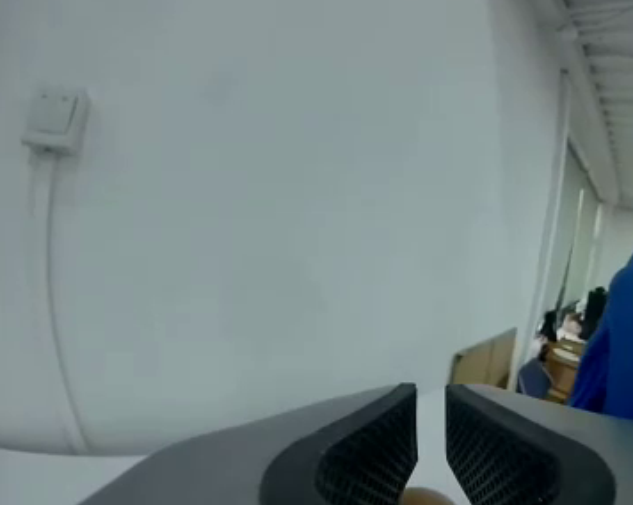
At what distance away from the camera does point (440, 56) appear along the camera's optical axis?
0.61 metres

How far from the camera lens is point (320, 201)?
55.2cm

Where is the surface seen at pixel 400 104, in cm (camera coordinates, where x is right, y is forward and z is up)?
(18.2, 59.0, 36.7)

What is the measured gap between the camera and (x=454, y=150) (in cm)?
70.3

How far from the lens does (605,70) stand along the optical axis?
938 millimetres

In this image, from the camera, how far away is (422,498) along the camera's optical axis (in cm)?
27.7

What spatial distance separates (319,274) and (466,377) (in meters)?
0.83

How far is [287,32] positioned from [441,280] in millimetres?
753

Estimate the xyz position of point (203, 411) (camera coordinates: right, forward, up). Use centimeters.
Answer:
(-23.7, 50.5, -29.8)

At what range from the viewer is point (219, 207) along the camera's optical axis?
474mm

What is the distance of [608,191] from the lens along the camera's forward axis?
8.317 ft

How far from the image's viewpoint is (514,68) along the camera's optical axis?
791mm

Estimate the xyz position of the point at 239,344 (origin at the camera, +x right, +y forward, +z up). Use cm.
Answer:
(-15.2, 52.4, -16.9)

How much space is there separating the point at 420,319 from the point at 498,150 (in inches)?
28.08

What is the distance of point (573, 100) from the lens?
1.20 meters

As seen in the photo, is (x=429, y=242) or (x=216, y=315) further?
(x=429, y=242)

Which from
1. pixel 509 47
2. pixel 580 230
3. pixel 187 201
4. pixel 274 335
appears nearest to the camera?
pixel 187 201

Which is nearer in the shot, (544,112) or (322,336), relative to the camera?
(322,336)

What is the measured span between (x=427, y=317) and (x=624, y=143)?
3271 mm

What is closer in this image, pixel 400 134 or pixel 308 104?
pixel 308 104

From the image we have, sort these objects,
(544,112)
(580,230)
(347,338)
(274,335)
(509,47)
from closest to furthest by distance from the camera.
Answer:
(274,335)
(347,338)
(509,47)
(544,112)
(580,230)

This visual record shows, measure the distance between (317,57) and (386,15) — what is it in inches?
9.42

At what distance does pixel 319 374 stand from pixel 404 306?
0.29 metres
